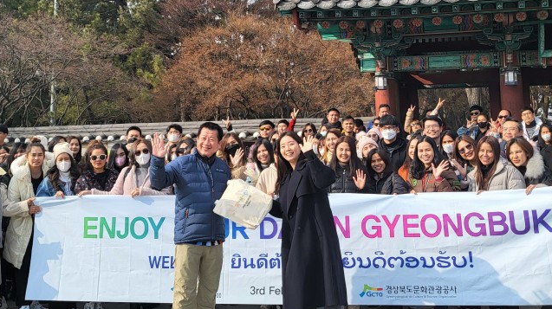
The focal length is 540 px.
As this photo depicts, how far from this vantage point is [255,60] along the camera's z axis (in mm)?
21223

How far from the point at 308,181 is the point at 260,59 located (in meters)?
17.2

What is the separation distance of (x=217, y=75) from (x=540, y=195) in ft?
57.0

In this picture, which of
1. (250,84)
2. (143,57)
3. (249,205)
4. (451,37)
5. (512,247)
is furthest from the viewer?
(143,57)

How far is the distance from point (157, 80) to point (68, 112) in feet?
16.9

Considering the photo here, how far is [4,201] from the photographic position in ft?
18.7

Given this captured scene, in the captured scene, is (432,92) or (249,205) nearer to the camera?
(249,205)

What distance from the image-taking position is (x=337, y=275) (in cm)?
436

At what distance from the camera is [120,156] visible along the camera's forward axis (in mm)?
6357

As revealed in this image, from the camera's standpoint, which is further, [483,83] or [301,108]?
[301,108]

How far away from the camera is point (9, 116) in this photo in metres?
24.4

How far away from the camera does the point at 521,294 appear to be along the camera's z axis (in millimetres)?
5056

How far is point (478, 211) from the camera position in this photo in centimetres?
525

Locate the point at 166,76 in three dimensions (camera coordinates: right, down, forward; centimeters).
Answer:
(-477, -341, 2328)

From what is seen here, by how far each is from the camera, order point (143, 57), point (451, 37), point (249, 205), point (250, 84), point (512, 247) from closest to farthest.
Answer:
point (249, 205)
point (512, 247)
point (451, 37)
point (250, 84)
point (143, 57)

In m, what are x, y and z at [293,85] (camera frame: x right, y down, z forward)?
(0.68, -2.76, 21.46)

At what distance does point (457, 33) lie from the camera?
8.80 metres

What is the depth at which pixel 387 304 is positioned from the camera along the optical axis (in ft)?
17.1

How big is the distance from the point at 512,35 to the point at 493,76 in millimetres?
1280

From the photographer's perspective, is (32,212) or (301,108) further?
(301,108)

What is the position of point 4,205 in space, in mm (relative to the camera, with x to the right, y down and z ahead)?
(-2893, 546, 5668)

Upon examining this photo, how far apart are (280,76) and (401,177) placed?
1611 centimetres

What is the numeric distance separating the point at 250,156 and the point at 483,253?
2942 mm
